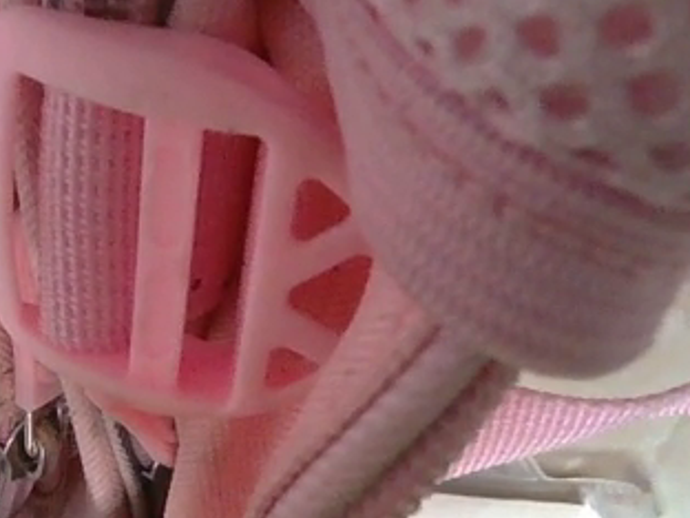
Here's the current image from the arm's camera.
Operator: Is it the case that pixel (649, 452) lies farther from the camera than pixel (359, 516)?
Robot: yes
Operator: Pixel (328, 474) vs pixel (660, 499), which is nearer the lens? Reply in plain English.
Robot: Looking at pixel (328, 474) and pixel (660, 499), what sits nearer the lens is pixel (328, 474).
Operator: what is distance of pixel (483, 477) to the camera
In cm, please. Reply in plain English.
Robot: The photo places pixel (483, 477) at a depth of 22.0 cm.
Operator: Not the pixel distance, the real one: how far is pixel (483, 477) from pixel (662, 470) (cm)? Reply in plain English.
Robot: Going straight from pixel (483, 477) to pixel (662, 470) covers 4.3 cm.
